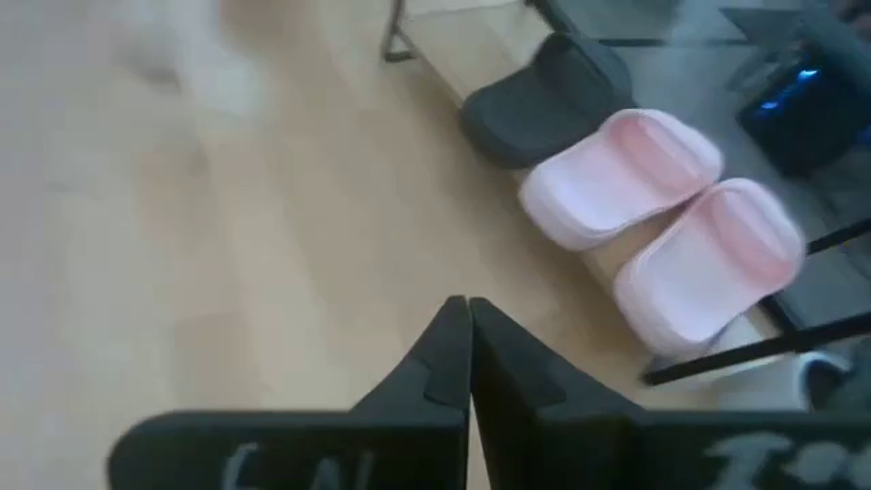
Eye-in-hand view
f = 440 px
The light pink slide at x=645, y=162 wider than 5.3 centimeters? Yes.
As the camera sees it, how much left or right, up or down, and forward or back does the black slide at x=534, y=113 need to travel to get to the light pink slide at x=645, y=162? Right by 10.2 centimeters, down by 4.0 centimeters, forward by 1.0 centimeters.
